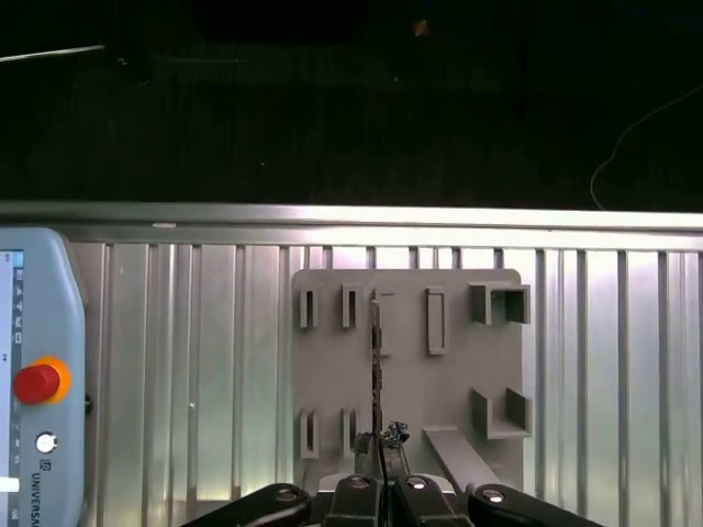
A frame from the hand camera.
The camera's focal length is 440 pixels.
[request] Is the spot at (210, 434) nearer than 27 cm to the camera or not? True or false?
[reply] False.
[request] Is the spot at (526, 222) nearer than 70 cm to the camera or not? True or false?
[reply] True.
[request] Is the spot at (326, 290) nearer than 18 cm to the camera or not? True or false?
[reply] False.
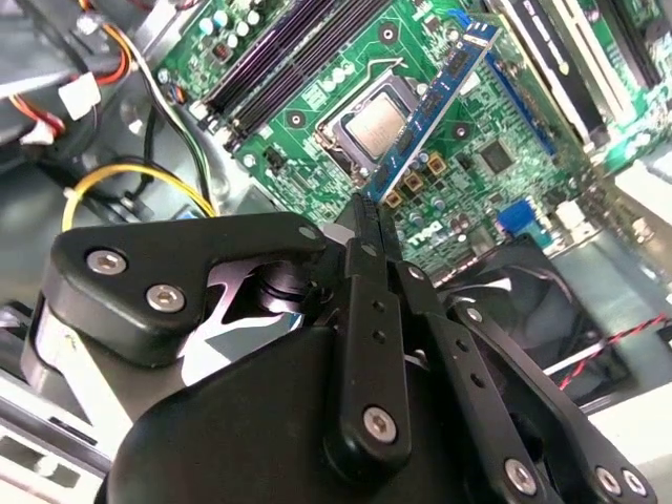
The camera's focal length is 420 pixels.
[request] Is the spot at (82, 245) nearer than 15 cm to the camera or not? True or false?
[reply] True.
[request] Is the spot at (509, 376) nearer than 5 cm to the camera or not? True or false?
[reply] False.
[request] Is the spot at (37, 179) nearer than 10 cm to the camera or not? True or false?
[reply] False.
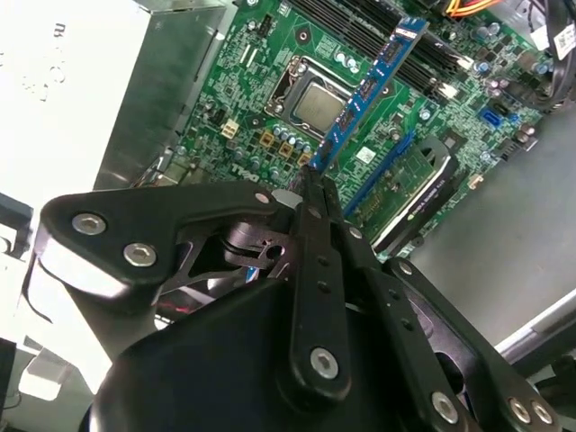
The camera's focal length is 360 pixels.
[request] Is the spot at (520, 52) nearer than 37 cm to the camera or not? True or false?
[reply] True.
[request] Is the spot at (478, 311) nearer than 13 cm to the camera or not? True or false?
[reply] False.
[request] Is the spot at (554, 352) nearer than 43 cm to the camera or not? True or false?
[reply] True.
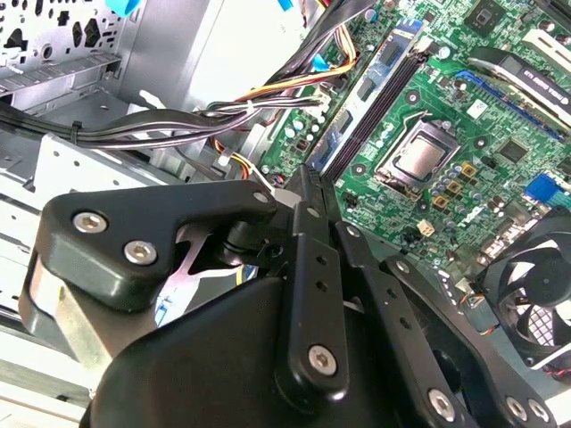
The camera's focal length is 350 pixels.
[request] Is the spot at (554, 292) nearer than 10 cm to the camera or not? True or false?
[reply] False.
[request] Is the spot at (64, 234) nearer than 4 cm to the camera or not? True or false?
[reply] False.
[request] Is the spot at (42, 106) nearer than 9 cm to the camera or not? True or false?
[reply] False.
